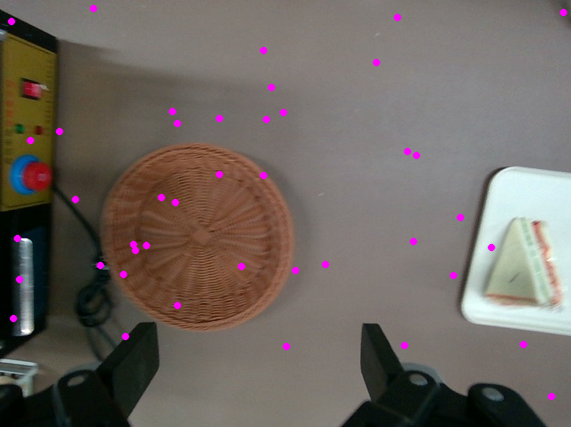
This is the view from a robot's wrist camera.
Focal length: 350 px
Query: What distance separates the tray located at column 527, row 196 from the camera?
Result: 55.1 cm
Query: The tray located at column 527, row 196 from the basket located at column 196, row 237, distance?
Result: 53.7 cm
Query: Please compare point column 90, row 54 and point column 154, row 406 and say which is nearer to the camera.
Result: Point column 90, row 54
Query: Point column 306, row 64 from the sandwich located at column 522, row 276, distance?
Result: 45.7 cm
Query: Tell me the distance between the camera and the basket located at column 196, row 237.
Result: 56.3 cm
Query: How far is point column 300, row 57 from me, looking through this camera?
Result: 52.6 cm
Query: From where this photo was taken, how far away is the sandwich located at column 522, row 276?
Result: 51.7 cm
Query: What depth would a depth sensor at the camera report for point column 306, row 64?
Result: 52.7 cm
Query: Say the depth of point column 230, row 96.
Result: 53.7 cm
